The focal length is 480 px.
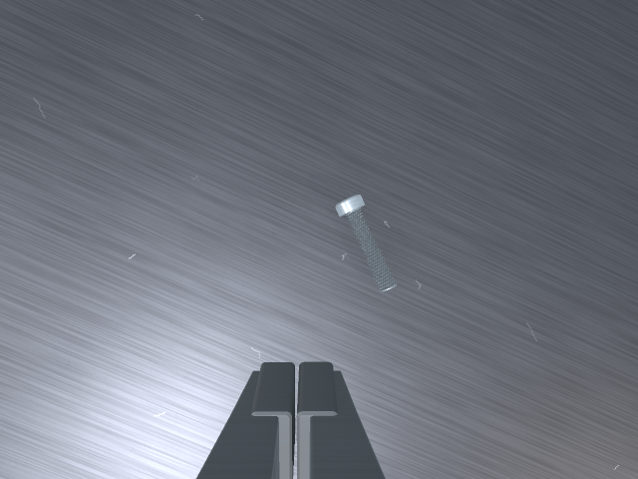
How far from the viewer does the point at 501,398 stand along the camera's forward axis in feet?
0.713

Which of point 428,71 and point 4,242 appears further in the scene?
point 428,71

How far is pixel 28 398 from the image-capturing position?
0.630ft

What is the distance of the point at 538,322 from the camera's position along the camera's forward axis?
0.731 feet

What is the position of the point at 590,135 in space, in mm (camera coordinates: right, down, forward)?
(134, -51, 234)

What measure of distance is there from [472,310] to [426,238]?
0.040m

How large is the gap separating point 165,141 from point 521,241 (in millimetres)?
170

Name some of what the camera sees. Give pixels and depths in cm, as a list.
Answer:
- bolt (366,240): 20.6 cm

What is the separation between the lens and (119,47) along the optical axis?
20.8cm

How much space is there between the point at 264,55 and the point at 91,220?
10.5 cm

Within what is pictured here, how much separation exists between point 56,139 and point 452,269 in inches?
7.19

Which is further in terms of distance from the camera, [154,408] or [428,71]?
[428,71]

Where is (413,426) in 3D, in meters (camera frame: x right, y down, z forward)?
(0.042, 0.083, 0.211)

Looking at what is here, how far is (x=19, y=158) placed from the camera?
0.199m

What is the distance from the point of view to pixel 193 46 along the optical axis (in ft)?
0.697

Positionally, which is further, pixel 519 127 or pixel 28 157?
pixel 519 127

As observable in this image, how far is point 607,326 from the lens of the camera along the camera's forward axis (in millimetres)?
227

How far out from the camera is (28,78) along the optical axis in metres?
0.202
